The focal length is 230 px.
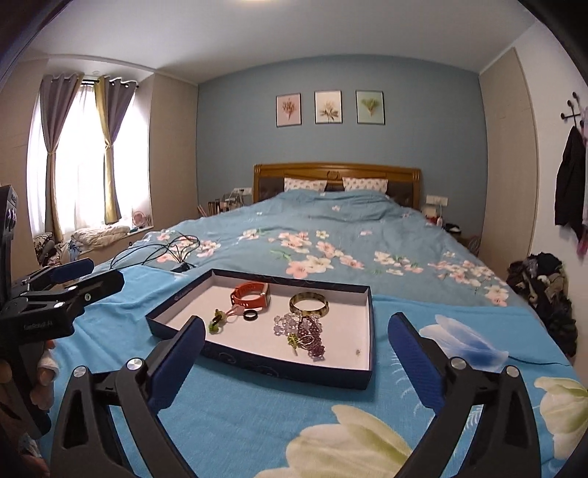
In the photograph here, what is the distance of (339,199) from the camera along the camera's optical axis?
192.5 centimetres

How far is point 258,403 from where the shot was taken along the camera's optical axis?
0.610ft

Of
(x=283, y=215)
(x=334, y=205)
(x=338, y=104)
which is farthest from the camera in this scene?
(x=338, y=104)

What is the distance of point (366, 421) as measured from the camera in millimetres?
159

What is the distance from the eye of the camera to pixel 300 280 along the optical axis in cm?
38.4

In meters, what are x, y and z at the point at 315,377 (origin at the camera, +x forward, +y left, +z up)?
(0.205, -0.020, -0.124)

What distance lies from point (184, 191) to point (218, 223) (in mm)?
1731

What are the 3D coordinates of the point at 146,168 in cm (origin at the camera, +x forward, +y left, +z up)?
(200.0, 166.8, 96.2)

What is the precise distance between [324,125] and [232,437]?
2537 millimetres

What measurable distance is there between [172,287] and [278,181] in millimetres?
2159

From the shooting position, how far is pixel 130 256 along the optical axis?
0.816 metres

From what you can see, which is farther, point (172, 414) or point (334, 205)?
point (334, 205)

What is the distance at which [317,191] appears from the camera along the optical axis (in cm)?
210.3

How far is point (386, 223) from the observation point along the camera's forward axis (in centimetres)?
139.8

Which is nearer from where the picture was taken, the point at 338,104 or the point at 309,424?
the point at 309,424

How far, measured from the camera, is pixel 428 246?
3.098ft

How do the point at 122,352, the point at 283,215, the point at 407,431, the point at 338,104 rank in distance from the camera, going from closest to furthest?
the point at 407,431, the point at 122,352, the point at 283,215, the point at 338,104

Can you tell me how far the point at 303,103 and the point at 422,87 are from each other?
136.1cm

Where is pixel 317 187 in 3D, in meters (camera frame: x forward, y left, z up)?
(2.145, -0.222, 0.661)

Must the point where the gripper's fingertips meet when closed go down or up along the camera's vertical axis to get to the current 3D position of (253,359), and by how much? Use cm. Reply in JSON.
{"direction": "down", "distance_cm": 7.5}

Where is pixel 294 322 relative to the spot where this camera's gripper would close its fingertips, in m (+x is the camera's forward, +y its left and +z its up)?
(0.170, 0.002, -0.056)

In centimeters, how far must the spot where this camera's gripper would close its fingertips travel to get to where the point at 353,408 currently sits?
13.4

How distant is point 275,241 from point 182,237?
62.3 cm

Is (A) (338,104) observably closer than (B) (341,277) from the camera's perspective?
No

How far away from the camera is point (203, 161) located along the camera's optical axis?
2699 mm

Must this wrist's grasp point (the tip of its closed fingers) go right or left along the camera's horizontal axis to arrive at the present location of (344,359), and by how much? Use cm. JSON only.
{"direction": "right", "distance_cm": 5.8}

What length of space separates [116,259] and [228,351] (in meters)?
0.976
